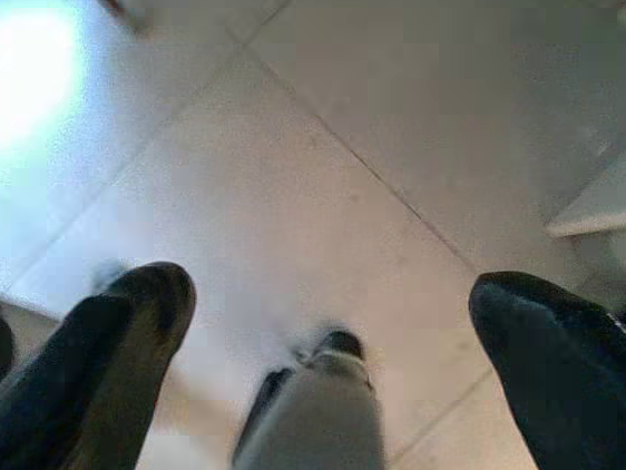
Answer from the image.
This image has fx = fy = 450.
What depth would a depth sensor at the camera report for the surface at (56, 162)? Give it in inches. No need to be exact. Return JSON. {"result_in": 26}
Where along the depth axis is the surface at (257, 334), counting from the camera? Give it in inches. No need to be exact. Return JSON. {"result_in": 25}
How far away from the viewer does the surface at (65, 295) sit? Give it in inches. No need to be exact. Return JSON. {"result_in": 26}
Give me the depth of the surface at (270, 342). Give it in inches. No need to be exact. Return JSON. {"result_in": 25}
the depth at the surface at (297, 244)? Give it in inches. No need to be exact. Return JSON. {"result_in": 25}
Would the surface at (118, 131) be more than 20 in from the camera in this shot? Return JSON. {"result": true}
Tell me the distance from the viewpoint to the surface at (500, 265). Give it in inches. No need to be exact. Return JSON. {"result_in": 24}
